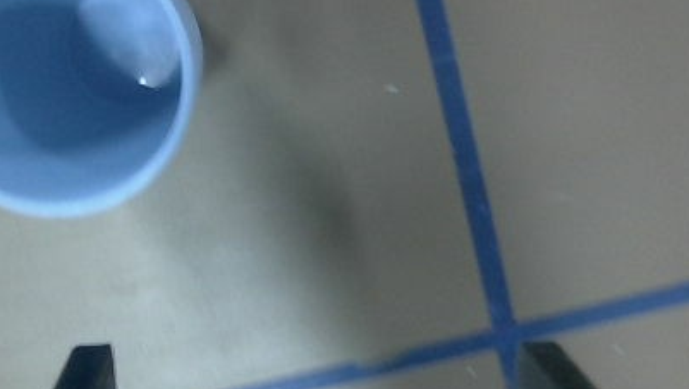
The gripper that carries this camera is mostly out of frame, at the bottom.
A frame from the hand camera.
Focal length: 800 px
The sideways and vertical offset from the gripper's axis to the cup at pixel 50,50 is 9.3 centimeters left and 5.5 centimeters up.
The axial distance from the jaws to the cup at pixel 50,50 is 15.5 centimeters.
